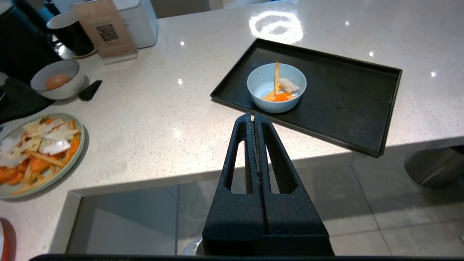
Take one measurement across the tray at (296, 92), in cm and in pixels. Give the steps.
Physical size ≈ 36.3 cm
Endpoints: (225, 76), (391, 114)
Size in pixels = √((391 − 225)² + (114 − 76)²) = 170 px
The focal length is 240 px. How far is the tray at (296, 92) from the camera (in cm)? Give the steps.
Distance from the camera = focal length × physical size / size in pixels = 240 × 36.3 / 170 = 51.2 cm
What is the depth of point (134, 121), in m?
0.534
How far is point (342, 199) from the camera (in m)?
1.174
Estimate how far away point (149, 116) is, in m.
0.538
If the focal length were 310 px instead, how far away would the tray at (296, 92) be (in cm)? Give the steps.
Distance from the camera = focal length × physical size / size in pixels = 310 × 36.3 / 170 = 66.2 cm
